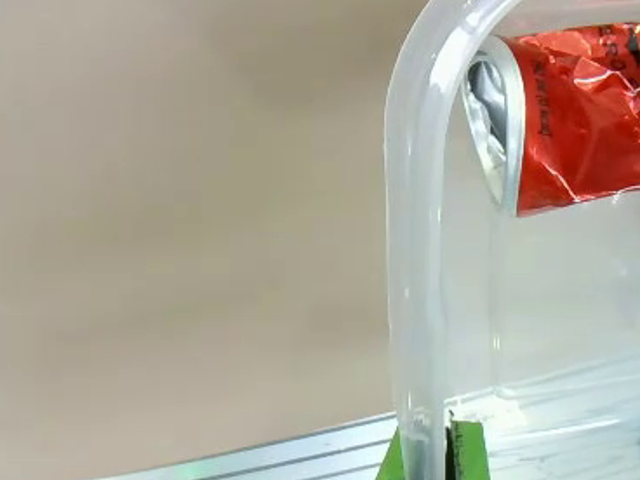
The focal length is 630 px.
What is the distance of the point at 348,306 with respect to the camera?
372 mm

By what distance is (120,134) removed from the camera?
31.9cm

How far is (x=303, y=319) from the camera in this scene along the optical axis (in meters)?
0.373

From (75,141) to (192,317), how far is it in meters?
0.122

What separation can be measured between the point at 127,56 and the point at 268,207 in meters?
0.111

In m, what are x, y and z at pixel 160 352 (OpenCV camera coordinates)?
(-0.098, 0.066, 0.372)

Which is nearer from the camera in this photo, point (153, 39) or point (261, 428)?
point (153, 39)

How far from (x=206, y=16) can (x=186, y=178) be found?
8.6 cm

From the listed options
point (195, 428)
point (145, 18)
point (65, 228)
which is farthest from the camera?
point (195, 428)

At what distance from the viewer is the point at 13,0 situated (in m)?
0.284

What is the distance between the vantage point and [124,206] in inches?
13.16

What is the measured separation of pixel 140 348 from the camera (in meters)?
0.370

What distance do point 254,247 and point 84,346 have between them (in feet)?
0.407

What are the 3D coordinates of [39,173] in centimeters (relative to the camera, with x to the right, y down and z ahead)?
(-15.3, -3.9, 32.1)

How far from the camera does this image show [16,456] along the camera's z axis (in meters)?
0.394

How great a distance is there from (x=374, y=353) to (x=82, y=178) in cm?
20.3

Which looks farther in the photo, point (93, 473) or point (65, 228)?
point (93, 473)

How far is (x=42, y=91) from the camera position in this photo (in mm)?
305

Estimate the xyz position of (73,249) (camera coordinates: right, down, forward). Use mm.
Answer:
(-140, 3, 341)

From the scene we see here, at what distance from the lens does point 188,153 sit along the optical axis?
0.327 metres

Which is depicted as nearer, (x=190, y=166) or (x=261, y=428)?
(x=190, y=166)

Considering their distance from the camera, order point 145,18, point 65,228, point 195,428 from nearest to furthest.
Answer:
point 145,18 → point 65,228 → point 195,428
